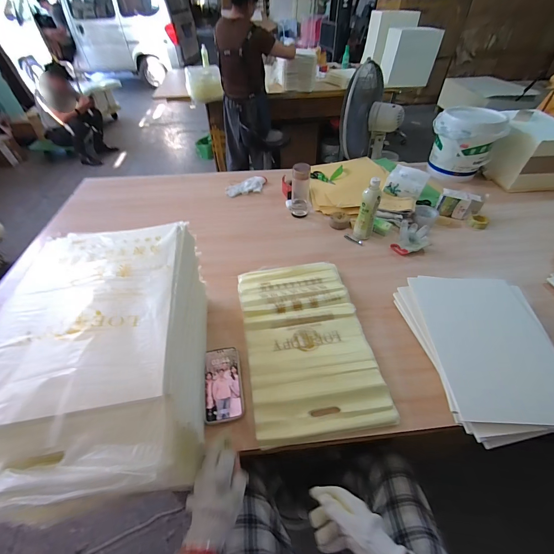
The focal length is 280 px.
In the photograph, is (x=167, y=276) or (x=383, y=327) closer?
(x=167, y=276)

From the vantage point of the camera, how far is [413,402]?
0.590 meters

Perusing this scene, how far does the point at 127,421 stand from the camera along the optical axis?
0.338 metres

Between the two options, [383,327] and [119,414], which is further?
[383,327]

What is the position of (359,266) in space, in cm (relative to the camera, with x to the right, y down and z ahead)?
(26.7, -3.4, 89.4)

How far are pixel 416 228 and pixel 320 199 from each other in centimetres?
37.6

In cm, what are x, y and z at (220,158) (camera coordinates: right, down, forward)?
(-50.2, -105.5, 246.5)

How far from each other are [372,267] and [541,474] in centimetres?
122.2

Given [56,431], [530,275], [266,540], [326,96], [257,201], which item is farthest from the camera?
[326,96]

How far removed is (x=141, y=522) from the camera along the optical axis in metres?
1.044

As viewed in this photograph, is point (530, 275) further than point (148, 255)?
Yes

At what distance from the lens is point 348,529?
40.3cm

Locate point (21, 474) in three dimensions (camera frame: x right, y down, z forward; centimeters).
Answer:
(-26.1, 20.2, 28.1)

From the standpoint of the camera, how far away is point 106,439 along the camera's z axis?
1.070 feet

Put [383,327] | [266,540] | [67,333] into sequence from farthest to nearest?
1. [383,327]
2. [266,540]
3. [67,333]

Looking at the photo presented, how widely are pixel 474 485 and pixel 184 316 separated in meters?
1.593

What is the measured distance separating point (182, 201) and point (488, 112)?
1202 millimetres

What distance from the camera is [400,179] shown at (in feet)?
3.509

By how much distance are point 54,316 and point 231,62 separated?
195.5cm

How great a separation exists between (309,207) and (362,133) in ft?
1.832

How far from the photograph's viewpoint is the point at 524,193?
121.0cm

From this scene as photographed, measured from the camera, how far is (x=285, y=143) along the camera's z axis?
188.8 cm

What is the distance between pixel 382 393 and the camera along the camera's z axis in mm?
586
